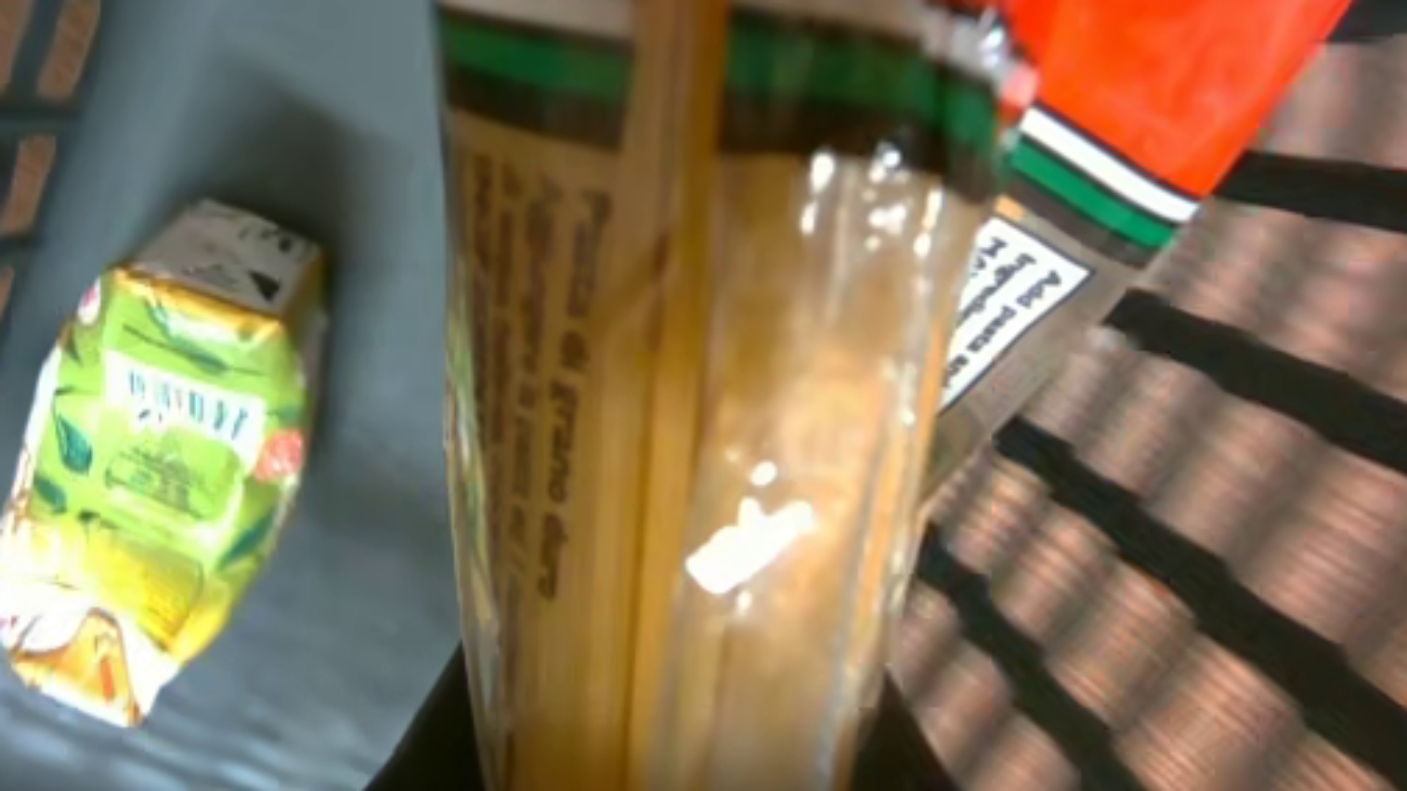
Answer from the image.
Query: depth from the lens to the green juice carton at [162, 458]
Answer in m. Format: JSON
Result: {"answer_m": 0.220}
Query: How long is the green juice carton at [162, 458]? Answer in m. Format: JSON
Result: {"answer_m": 0.134}
